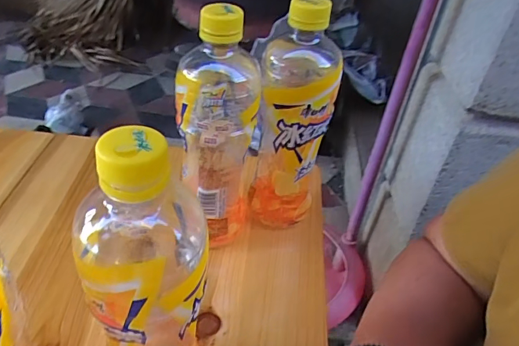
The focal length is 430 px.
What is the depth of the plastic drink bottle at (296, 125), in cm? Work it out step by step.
Opposite edges: (306, 0), (290, 225)
Real span ≈ 20.8 cm
Span in pixels = √((306 - 290)² + (225 - 0)²) = 226 px
Distance = focal length · real span / span in pixels = 430 · 20.8 / 226 = 39.6 cm
